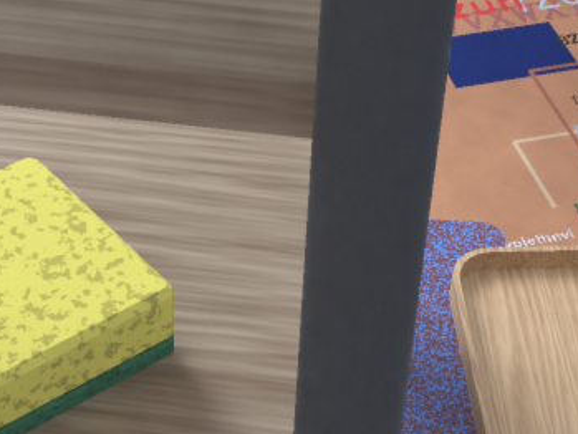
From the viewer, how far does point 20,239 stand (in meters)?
0.45

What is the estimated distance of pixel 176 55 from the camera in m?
0.24

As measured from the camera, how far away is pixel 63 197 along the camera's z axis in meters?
0.46

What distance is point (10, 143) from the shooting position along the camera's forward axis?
0.52m

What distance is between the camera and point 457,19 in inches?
35.75

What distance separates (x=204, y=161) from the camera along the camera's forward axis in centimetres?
51.2

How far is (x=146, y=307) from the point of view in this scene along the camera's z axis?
432mm
